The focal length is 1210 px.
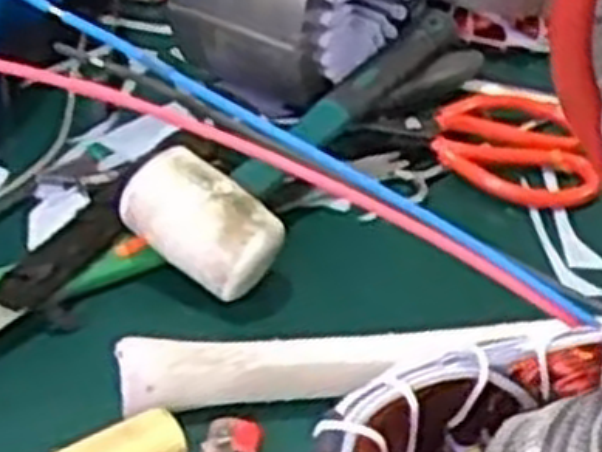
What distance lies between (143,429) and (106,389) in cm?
5.7

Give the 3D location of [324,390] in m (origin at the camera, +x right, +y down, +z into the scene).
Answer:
(0.010, 0.071, 0.525)

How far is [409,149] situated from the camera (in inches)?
27.19

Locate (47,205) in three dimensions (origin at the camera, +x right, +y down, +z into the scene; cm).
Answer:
(-12.9, -1.1, 62.7)

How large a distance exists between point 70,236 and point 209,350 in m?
0.10

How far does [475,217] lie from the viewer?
2.173ft

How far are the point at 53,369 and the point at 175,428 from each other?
0.248ft

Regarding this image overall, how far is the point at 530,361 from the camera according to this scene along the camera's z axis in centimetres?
31.6

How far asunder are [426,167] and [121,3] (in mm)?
242

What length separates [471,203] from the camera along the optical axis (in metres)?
0.67

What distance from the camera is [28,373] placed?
537mm

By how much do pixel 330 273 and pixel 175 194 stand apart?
9.3 cm

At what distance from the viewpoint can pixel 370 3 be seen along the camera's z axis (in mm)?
699

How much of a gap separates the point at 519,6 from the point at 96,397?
1.327ft

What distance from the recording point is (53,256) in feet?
1.86

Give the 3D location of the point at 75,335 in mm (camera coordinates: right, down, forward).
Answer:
(-102, 49, 558)

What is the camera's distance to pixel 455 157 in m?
0.68

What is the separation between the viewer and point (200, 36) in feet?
2.33
